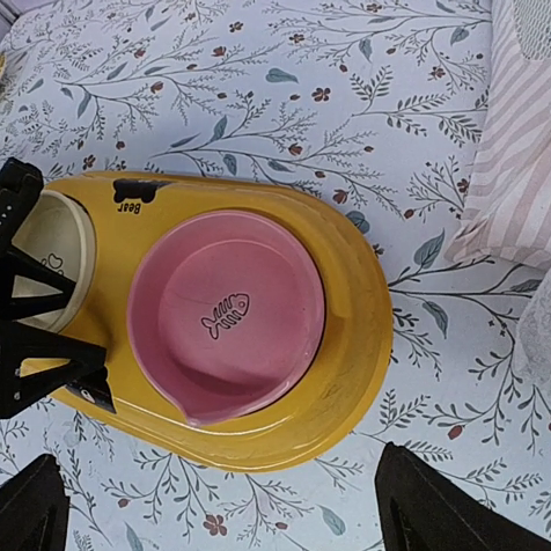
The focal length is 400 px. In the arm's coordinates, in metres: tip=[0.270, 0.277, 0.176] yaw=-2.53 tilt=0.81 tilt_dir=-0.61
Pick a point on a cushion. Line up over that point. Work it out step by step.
Cushion: pixel (524, 203)
Spot straight below the gripper: (303, 429)
Gap right in the image ≈ 0.139 m
Gap up in the image ≈ 0.103 m
Image right, in the arm's axes = (cos(yaw), sin(yaw)) = (cos(-2.53), sin(-2.53)) = (-0.819, -0.574)
Image up, in the arm's axes = (-sin(yaw), cos(yaw)) = (0.574, -0.819)
Move = gap right · image right + gap up · image up = 0.139 · (-0.819, -0.574) + 0.103 · (0.574, -0.819) = (-0.055, -0.164) m
Target = tip + move = (0.270, 0.277) + (-0.055, -0.164) = (0.215, 0.113) m
Length of the move = √((-0.055)² + (-0.164)²) = 0.173 m
Lined up already (within 0.02 m)? 0.173 ≥ 0.02, so no
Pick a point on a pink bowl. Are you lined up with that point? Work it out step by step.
Pink bowl: pixel (227, 315)
Spot straight below the gripper: (303, 429)
Gap right in the image ≈ -0.048 m
Gap up in the image ≈ 0.076 m
Image right, in the arm's axes = (cos(yaw), sin(yaw)) = (cos(-2.53), sin(-2.53)) = (-0.819, -0.574)
Image up, in the arm's axes = (-sin(yaw), cos(yaw)) = (0.574, -0.819)
Move = gap right · image right + gap up · image up = -0.048 · (-0.819, -0.574) + 0.076 · (0.574, -0.819) = (0.083, -0.035) m
Target = tip + move = (0.270, 0.277) + (0.083, -0.035) = (0.353, 0.242) m
Length of the move = √(0.083² + (-0.035)²) = 0.090 m
Lined up (within 0.02 m)? 0.090 ≥ 0.02, so no
